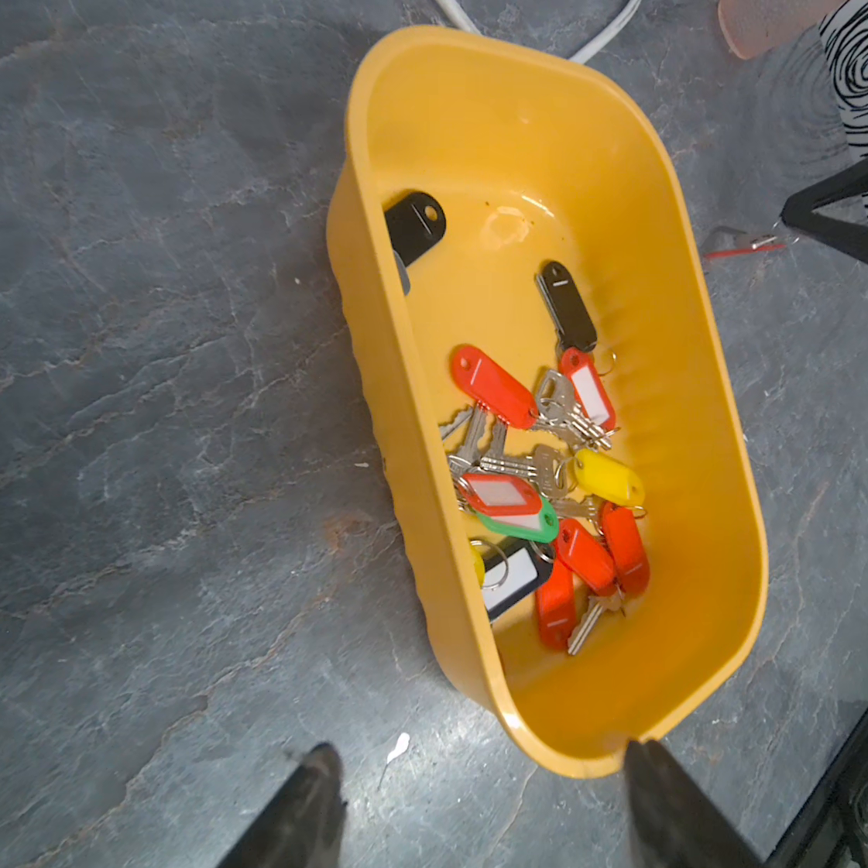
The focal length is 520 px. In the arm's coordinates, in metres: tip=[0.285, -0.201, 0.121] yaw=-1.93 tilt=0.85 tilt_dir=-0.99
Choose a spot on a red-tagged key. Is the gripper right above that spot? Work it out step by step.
Red-tagged key: at (482, 379)
Going straight down, the gripper lands at: (308, 668)
Offset right in the picture ≈ 0.069 m
Offset up in the picture ≈ 0.114 m
Picture right, in the arm's axes = (cos(yaw), sin(yaw)) = (cos(-1.93), sin(-1.93)) = (-0.352, -0.936)
Picture up, in the arm's axes = (-sin(yaw), cos(yaw)) = (0.936, -0.352)
Move = offset right × picture right + offset up × picture up = 0.069 × (-0.352, -0.936) + 0.114 × (0.936, -0.352) = (0.082, -0.105) m
New position = tip + move = (0.285, -0.201) + (0.082, -0.105) = (0.367, -0.306) m
Distance to move = √(0.082² + (-0.105)²) = 0.133 m
Lined up (within 0.02 m)? 0.133 ≥ 0.02, so no
